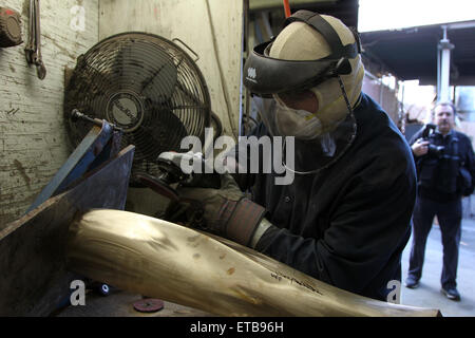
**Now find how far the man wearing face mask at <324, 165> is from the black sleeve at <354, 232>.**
0.22 m

